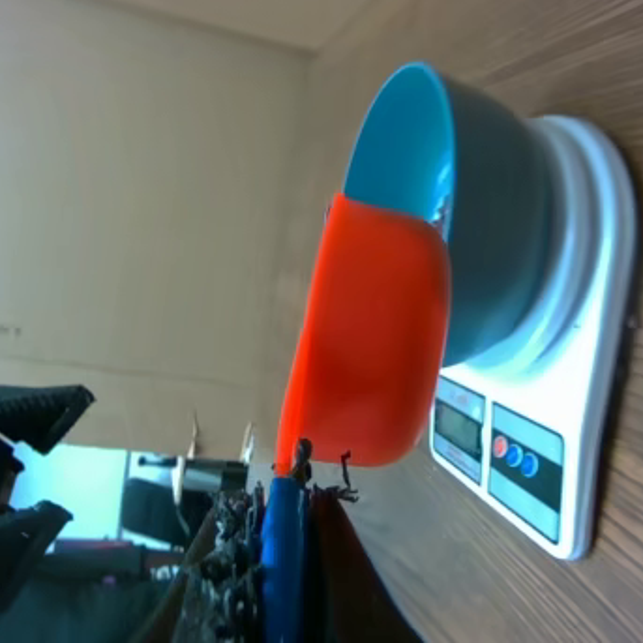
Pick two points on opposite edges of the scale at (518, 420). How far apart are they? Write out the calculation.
True span ≈ 21.5 cm
Edge pixels: (504, 516), (572, 118)
Apparent span = √((572 - 504)² + (516 - 118)²) = 404 px
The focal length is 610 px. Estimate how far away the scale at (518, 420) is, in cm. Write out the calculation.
Distance = focal length · true span / apparent span = 610 · 21.5 / 404 = 32.5 cm
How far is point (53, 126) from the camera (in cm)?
97.7
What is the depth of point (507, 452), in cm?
33.7
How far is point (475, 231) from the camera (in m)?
0.26
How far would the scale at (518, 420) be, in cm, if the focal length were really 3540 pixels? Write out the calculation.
Distance = focal length · true span / apparent span = 3540 · 21.5 / 404 = 188.4 cm
